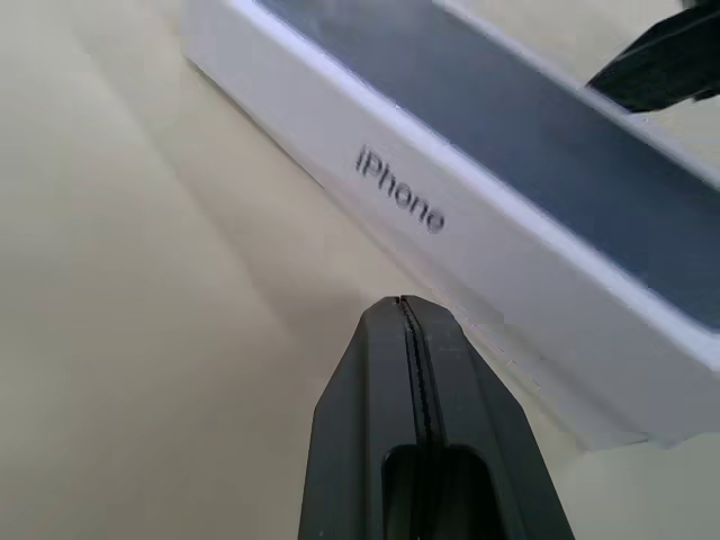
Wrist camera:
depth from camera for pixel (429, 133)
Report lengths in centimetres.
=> 9.0 centimetres
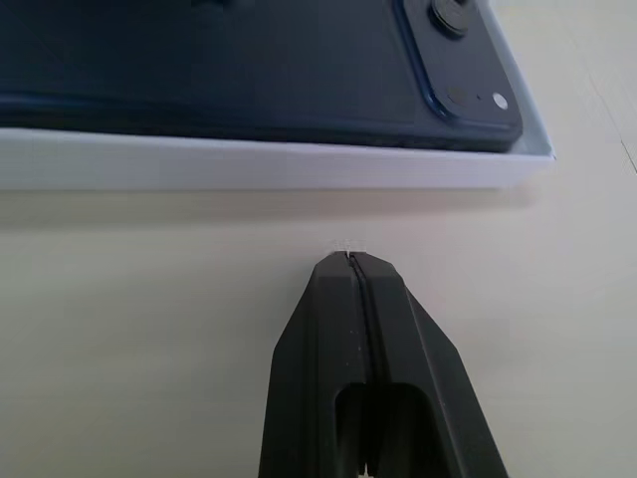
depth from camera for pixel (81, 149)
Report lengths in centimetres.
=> 7.6 centimetres
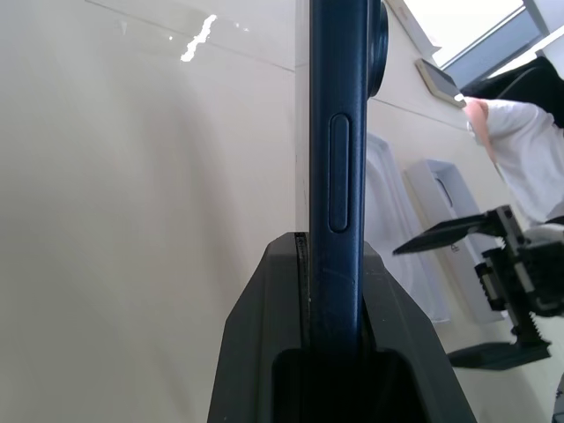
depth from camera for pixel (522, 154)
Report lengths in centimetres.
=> 109.7 centimetres
